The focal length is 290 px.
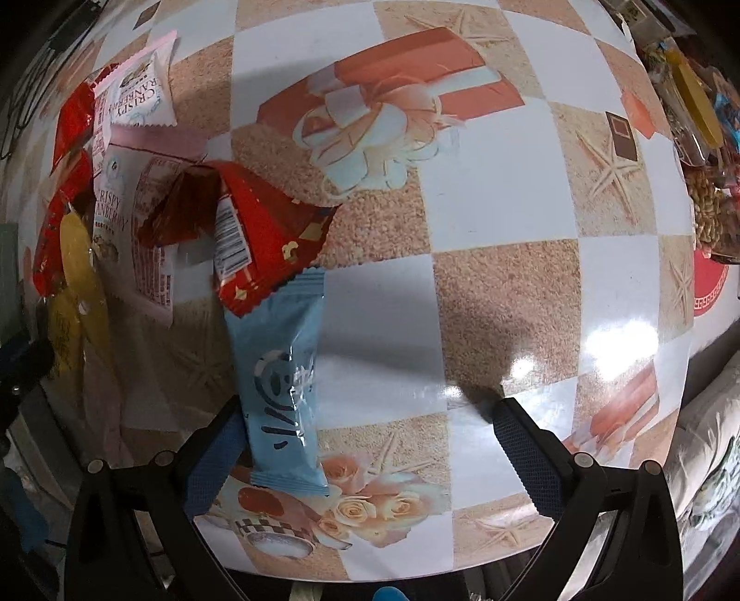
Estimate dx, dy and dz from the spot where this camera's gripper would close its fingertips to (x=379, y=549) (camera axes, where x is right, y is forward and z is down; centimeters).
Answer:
(0.3, 0.4, 10.8)

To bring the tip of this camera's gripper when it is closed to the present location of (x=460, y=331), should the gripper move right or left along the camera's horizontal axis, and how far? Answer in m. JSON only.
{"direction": "right", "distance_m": 0.032}

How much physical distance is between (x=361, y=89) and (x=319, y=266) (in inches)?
2.86

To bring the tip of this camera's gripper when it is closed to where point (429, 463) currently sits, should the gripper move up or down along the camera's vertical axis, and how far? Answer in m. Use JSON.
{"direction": "down", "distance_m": 0.032}

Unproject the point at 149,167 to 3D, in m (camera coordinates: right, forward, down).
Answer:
(-0.078, 0.067, -0.052)

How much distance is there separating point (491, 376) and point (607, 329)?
67mm

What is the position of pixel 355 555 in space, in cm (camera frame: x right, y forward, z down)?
(-1.1, 13.5, 15.3)

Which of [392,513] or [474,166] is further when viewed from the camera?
[392,513]

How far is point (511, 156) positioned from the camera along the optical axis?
90 mm

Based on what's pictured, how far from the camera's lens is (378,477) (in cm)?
11.9

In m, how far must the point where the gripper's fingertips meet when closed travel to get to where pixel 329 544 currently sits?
0.107

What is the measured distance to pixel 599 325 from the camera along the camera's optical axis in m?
0.104

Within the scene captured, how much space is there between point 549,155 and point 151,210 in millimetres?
152

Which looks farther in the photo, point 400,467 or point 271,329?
point 400,467

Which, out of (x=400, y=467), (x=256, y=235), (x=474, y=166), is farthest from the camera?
(x=400, y=467)

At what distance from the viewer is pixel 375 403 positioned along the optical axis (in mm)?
111

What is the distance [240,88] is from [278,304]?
97mm

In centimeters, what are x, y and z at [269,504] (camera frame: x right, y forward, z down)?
(-5.7, 12.5, 10.4)

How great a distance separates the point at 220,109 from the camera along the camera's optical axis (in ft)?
0.275

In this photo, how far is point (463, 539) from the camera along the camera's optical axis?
131 millimetres

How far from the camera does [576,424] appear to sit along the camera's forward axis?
4.48 inches

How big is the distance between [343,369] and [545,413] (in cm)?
9.7

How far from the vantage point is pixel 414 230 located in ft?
0.318

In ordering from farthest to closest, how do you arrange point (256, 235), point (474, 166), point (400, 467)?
point (400, 467), point (474, 166), point (256, 235)

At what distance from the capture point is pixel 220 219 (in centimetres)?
6.4

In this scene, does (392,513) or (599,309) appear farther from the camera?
(392,513)

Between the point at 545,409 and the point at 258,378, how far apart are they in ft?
0.406
